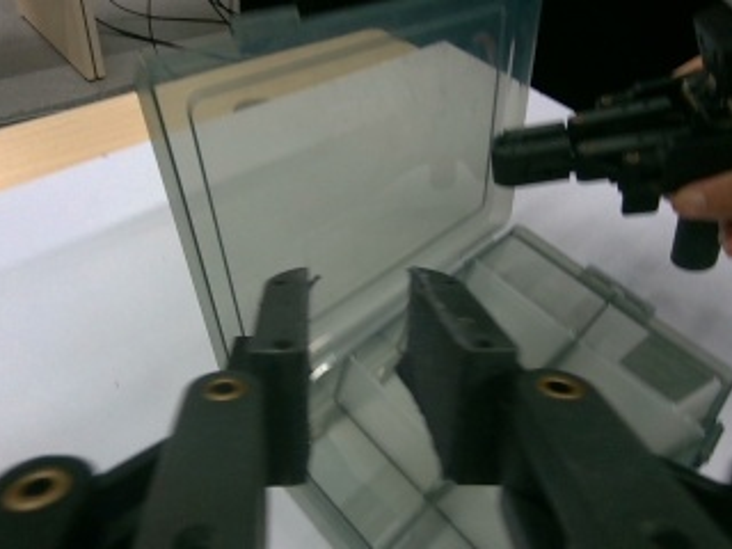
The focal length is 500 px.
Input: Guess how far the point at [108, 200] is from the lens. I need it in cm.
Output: 30.3
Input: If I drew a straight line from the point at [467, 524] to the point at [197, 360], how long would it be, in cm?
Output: 14.5
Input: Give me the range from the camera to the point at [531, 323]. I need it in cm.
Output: 26.5
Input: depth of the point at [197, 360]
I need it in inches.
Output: 9.6
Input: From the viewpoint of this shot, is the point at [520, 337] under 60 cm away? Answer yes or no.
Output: yes
